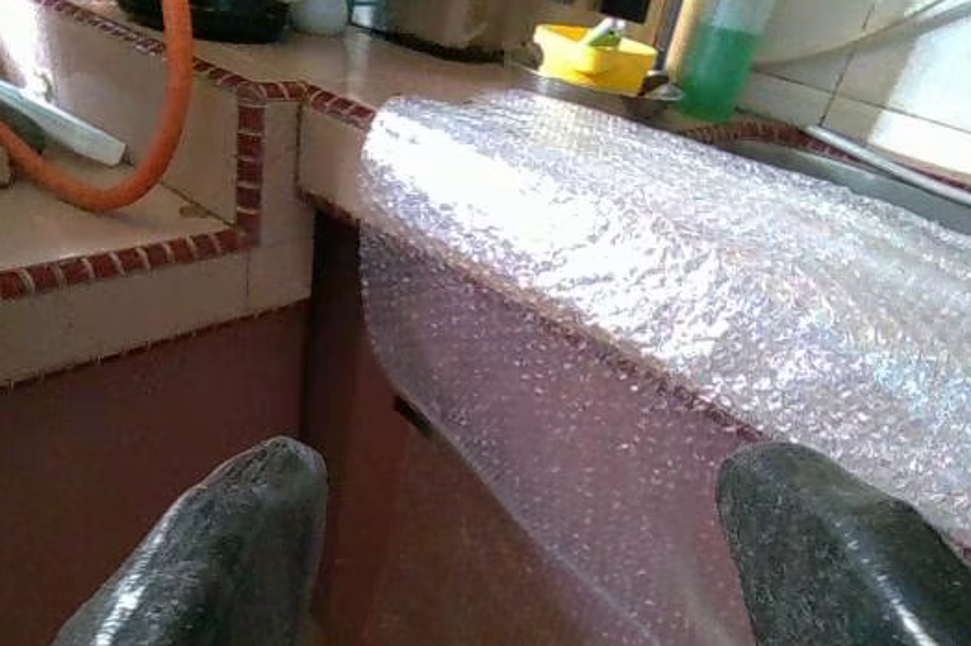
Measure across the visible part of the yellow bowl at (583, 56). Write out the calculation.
Actual span ~ 9.1 cm
Opposite edges: (542, 47), (647, 70)
Span in pixels = sqrt((647 - 542)**2 + (70 - 47)**2) = 107 px
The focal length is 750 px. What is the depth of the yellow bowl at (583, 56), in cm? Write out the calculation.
Depth = focal length * actual span / span in pixels = 750 * 9.1 / 107 = 63.8 cm
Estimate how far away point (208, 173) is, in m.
0.579
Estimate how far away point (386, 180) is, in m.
0.498
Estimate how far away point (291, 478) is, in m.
0.088
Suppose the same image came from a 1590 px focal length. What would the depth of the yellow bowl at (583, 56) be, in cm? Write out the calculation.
Depth = focal length * actual span / span in pixels = 1590 * 9.1 / 107 = 135.2 cm
